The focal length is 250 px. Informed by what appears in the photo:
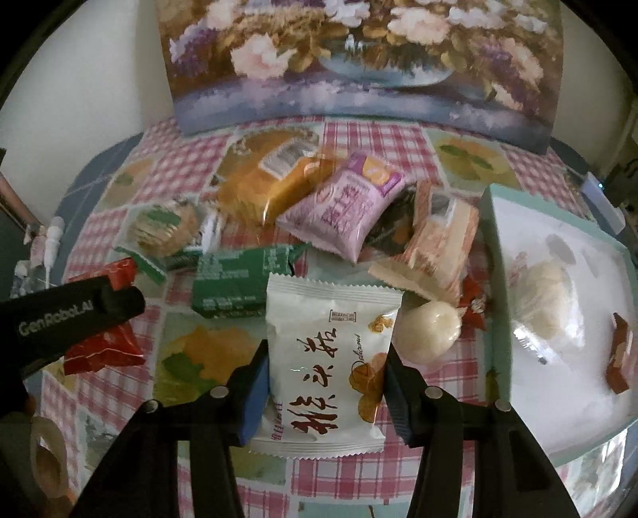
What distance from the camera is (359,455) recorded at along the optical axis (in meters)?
0.120

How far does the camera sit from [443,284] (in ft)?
0.431

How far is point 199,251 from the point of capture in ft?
0.531

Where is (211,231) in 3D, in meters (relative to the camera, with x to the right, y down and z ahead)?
(-0.087, -0.038, 0.173)

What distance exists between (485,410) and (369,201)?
0.141 meters

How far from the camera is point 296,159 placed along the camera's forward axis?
17.0 cm

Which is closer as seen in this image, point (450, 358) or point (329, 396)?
point (329, 396)

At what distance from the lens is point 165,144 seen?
11.72 inches

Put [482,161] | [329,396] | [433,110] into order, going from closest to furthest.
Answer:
[329,396]
[482,161]
[433,110]

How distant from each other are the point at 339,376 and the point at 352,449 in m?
0.037

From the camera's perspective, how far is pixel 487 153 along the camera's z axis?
0.230 m

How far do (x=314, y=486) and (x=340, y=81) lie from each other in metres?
0.396

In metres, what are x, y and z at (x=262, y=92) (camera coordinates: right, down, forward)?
(-0.080, -0.249, 0.247)

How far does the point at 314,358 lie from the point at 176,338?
0.125 meters

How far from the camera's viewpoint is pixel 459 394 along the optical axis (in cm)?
13.0

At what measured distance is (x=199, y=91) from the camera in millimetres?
237

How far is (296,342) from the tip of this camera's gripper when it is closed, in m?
0.031

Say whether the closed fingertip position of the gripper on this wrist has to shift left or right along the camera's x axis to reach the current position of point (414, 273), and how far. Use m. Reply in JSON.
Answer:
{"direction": "right", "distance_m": 0.052}

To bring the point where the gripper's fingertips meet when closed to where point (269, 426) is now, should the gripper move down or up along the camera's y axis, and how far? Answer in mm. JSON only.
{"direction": "down", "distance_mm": 27}

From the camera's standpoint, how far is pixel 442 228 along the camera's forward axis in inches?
5.53

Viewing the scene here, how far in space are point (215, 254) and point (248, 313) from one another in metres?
0.048

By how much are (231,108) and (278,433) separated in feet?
1.212

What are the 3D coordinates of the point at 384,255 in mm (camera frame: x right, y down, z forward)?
(46, -18, 177)

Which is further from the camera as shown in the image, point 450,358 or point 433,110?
point 433,110

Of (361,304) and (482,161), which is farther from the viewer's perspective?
(482,161)

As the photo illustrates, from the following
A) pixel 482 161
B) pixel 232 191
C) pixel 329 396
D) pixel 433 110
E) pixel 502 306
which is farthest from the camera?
pixel 433 110

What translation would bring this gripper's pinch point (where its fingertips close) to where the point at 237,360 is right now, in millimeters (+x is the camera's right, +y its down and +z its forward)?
(-58, 17, 22)
